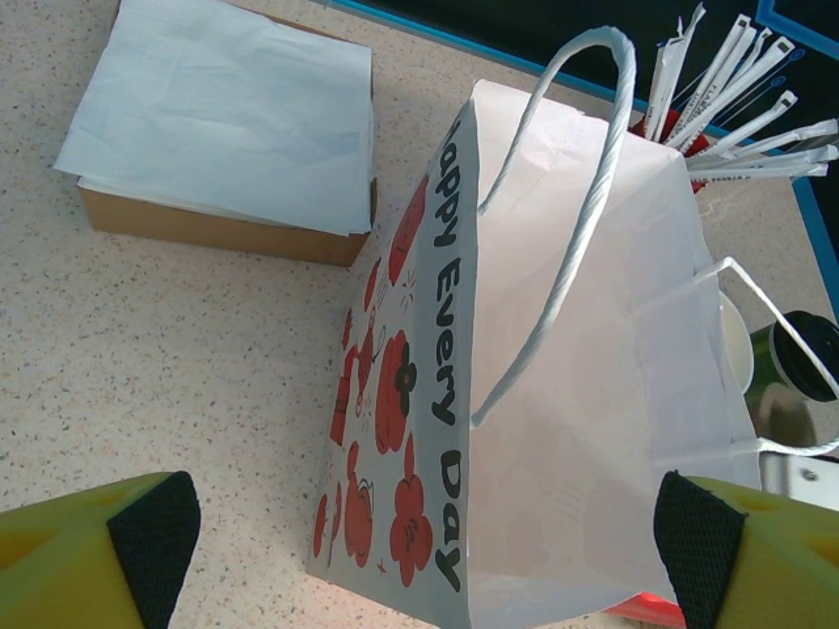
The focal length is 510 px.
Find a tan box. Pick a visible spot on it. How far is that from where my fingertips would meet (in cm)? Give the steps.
Where the fingertips would meet: at (426, 501), depth: about 9.3 cm
Tan box: at (118, 215), depth: about 36.9 cm
Forward = object depth - fingertip depth = 36.9 - 9.3 = 27.6 cm
Right of the fingertips: about -22.1 cm
Down from the fingertips: about -10.6 cm
Distance = sqrt(forward^2 + right^2 + down^2) = sqrt(27.6^2 + (-22.1)^2 + (-10.6)^2) = 36.9 cm
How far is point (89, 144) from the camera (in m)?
0.347
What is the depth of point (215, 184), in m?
0.373
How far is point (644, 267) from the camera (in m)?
0.256
